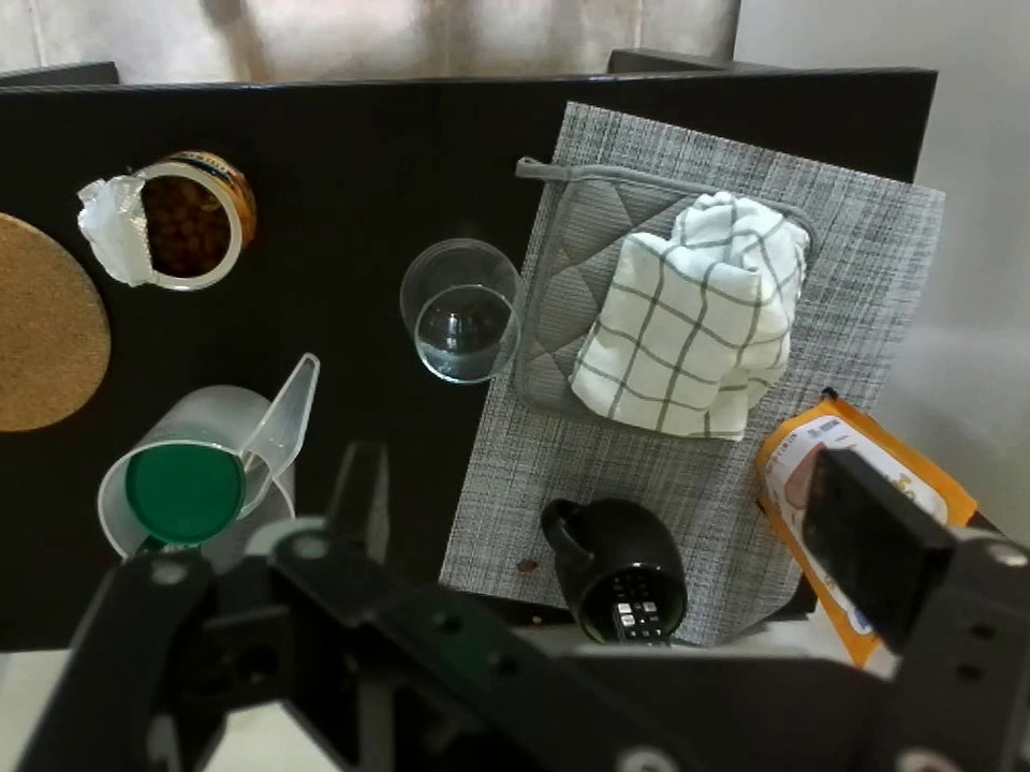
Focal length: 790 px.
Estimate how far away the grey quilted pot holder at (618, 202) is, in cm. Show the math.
True size ~ 20.5 cm
Opposite edges: (567, 416), (620, 167)
Size in the image = sqrt((620 - 567)**2 + (416 - 167)**2) = 255 px
Depth = focal length * true size / size in the image = 790 * 20.5 / 255 = 63.5 cm
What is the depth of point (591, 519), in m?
0.688
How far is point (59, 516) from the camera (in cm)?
69.9
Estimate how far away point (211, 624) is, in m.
0.105
